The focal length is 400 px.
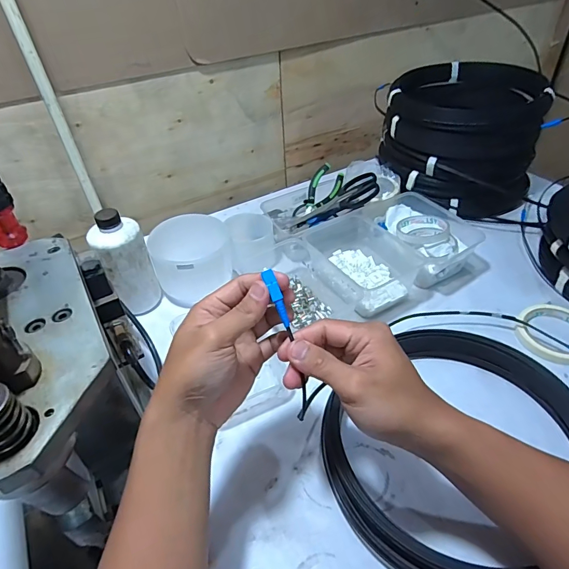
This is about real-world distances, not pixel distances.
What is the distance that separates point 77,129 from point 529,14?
1343 mm

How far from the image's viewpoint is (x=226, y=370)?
0.963ft

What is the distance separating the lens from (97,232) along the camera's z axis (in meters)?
0.542

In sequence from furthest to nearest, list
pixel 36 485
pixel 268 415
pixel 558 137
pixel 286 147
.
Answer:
1. pixel 558 137
2. pixel 286 147
3. pixel 268 415
4. pixel 36 485

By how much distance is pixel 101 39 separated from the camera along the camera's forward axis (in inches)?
26.36

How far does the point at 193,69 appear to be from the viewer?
2.520 feet

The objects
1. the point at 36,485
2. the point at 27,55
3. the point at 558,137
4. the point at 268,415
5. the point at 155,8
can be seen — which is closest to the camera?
the point at 36,485

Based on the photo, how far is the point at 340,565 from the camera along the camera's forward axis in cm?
36.6

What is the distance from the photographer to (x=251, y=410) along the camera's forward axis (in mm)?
493

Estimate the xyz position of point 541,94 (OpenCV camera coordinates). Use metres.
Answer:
(0.450, -0.332, 0.698)

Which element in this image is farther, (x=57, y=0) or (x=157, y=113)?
(x=157, y=113)

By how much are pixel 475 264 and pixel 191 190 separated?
0.613 metres

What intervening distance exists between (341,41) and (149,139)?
479mm

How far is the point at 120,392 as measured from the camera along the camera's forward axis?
38.5cm

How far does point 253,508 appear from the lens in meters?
0.406

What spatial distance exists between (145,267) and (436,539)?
19.05 inches

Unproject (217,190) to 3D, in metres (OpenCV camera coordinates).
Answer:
(-0.160, -0.225, 0.949)

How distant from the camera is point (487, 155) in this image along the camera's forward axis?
75.1 centimetres

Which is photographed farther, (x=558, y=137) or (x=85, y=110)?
(x=558, y=137)

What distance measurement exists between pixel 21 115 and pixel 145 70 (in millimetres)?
225

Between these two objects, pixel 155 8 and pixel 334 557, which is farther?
pixel 155 8

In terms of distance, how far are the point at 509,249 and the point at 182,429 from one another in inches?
24.62

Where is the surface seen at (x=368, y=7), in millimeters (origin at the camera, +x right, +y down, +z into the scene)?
(183, -603, 867)
